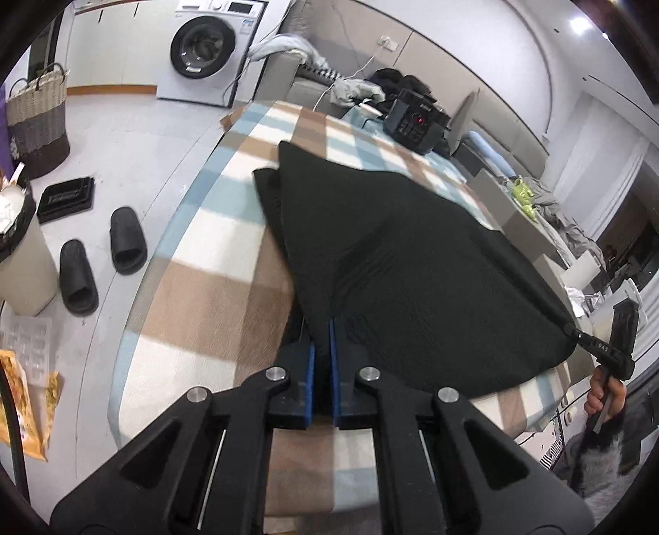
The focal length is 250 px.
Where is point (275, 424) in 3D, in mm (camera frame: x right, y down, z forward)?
(-14, 49, 64)

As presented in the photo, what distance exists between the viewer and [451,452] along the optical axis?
45 millimetres

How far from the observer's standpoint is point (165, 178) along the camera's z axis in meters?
0.939

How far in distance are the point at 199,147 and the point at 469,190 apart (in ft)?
4.253

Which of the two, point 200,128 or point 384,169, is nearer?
point 384,169

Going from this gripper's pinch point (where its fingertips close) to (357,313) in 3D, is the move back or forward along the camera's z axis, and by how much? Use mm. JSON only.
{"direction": "forward", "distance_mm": 60}

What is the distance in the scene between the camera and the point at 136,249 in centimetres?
64.0

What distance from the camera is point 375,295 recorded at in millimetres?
208

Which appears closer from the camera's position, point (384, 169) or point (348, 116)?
point (384, 169)

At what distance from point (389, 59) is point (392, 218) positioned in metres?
2.517

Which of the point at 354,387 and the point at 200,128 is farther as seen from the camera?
the point at 200,128

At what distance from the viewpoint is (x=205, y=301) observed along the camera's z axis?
0.178m

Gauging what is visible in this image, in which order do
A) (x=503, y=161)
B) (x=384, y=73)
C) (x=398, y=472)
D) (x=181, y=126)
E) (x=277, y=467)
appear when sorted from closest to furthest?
(x=398, y=472), (x=277, y=467), (x=181, y=126), (x=384, y=73), (x=503, y=161)

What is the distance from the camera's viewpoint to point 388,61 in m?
1.851

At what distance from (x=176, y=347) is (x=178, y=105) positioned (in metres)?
2.001

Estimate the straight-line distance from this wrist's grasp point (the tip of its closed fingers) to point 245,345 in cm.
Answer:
7.3

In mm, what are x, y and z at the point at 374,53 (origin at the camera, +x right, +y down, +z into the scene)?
(492, -1951, 1780)

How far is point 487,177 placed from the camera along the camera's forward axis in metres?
0.970

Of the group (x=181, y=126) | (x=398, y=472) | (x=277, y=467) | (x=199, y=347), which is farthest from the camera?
(x=181, y=126)

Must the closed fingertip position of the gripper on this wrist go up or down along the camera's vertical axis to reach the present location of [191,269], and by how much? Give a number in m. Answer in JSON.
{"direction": "up", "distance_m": 0.027}

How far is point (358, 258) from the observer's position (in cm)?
22.5

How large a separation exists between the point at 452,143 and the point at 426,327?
116.91 inches

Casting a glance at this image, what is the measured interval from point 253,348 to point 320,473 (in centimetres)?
10.3

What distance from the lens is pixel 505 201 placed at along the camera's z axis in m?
0.829

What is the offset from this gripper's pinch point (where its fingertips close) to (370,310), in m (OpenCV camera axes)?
(0.039, 0.006, 0.066)

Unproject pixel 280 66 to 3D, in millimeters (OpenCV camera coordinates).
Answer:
(-256, -1192, 1218)

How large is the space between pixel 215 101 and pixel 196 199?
6.010 ft
